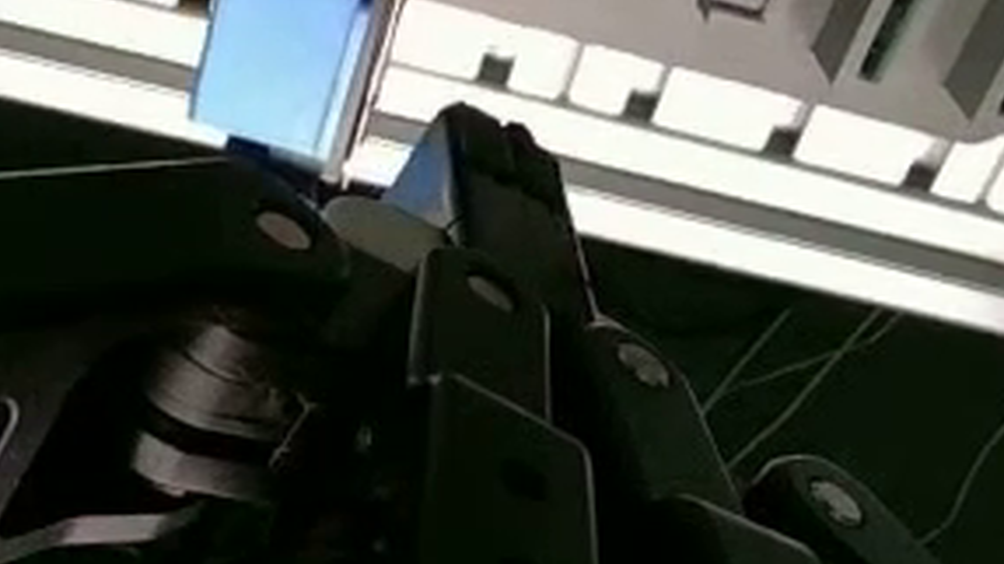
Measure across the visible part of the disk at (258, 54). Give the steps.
Physical span: about 2.1 cm
Opposite edges: (204, 42), (358, 76)
Apparent span = sqrt((358 - 204)^2 + (76 - 42)^2) = 158 px
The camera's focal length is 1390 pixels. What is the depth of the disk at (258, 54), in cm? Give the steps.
Depth = focal length * physical span / apparent span = 1390 * 2.1 / 158 = 18.5 cm
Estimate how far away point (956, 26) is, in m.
0.337
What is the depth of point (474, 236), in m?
0.141
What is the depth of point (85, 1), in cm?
35.5
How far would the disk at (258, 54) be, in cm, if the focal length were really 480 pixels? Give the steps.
Depth = focal length * physical span / apparent span = 480 * 2.1 / 158 = 6.4 cm
